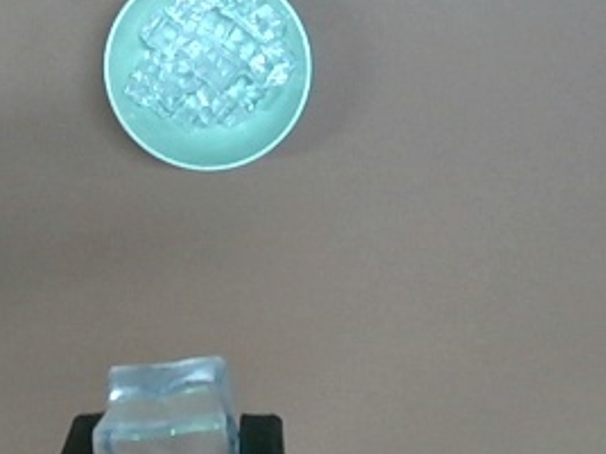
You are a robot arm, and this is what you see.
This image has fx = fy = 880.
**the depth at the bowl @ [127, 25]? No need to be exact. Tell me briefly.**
Approximately 56 cm.

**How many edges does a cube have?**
A cube has twelve edges.

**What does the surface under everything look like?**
A plain brownish-grey surface

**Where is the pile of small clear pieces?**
In the mint-green bowl

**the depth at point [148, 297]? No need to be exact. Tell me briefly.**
It's 65 cm away.

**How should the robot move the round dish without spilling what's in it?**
Keep it level and move it slowly and smoothly.

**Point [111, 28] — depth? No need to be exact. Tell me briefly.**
About 59 cm from the camera.

